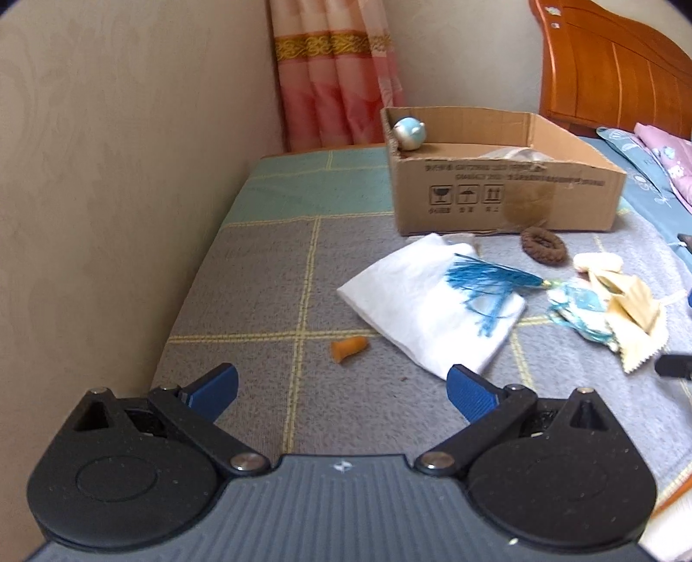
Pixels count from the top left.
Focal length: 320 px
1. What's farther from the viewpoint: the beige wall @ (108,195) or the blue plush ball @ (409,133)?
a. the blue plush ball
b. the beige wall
a. the blue plush ball
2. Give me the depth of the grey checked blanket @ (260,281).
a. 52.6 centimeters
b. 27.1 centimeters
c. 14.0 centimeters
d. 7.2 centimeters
b. 27.1 centimeters
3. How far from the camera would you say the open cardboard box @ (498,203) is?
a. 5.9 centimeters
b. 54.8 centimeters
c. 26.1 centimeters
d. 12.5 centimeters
c. 26.1 centimeters
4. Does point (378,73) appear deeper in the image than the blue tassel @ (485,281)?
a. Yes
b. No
a. Yes
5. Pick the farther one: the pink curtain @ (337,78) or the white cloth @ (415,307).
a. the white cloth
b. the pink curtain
b. the pink curtain
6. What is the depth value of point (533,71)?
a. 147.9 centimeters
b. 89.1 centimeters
b. 89.1 centimeters
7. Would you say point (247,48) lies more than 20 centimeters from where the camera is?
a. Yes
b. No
a. Yes
